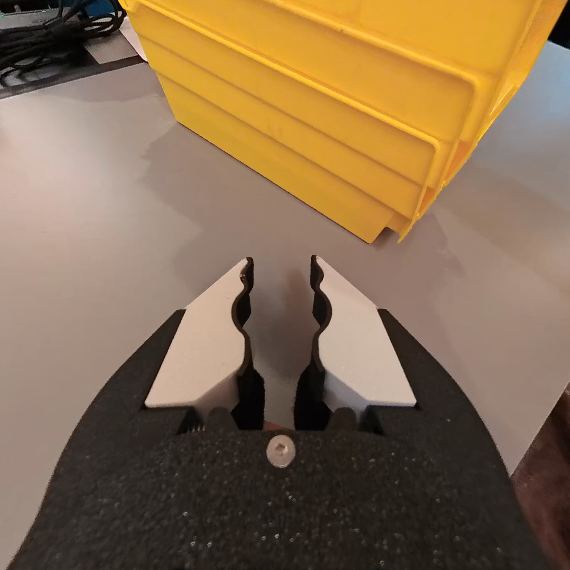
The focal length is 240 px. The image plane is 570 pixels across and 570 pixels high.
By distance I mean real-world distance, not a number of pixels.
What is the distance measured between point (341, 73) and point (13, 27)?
490 mm

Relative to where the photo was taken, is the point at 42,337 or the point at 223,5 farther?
the point at 42,337

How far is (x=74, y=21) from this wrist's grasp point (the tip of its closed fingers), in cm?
49.4

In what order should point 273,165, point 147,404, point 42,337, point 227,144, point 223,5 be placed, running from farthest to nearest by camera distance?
point 227,144 → point 273,165 → point 42,337 → point 223,5 → point 147,404

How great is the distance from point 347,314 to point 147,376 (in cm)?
7.0

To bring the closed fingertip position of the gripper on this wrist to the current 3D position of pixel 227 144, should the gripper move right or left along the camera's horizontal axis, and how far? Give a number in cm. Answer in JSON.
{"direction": "left", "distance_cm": 5.8}

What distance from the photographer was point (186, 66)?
193 millimetres

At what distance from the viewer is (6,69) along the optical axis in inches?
12.31

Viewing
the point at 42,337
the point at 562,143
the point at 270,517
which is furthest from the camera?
the point at 562,143

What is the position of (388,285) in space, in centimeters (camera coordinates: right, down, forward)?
(8.6, 0.0, 19.9)

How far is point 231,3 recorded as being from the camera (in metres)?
0.134

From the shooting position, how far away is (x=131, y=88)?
30.5 cm

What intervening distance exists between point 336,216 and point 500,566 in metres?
0.206

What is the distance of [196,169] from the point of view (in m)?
0.247

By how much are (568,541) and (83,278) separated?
447mm

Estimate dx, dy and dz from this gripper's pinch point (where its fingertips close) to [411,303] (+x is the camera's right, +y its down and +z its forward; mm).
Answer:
(102, 29, 40)

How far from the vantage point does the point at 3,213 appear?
0.692 ft

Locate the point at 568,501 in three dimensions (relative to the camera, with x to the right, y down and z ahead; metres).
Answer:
(0.246, 0.188, 0.207)

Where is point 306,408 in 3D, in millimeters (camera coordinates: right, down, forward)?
(14, 81, 155)

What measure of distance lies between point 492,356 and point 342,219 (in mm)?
155

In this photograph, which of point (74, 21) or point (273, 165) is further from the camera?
point (74, 21)

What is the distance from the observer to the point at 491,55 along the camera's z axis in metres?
0.086

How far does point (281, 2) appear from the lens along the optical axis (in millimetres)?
116

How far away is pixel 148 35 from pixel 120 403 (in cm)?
27.5

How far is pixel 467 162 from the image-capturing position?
274mm

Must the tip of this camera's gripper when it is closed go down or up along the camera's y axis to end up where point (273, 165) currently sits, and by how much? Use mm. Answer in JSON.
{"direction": "up", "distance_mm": 95}

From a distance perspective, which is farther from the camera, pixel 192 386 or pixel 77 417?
pixel 77 417
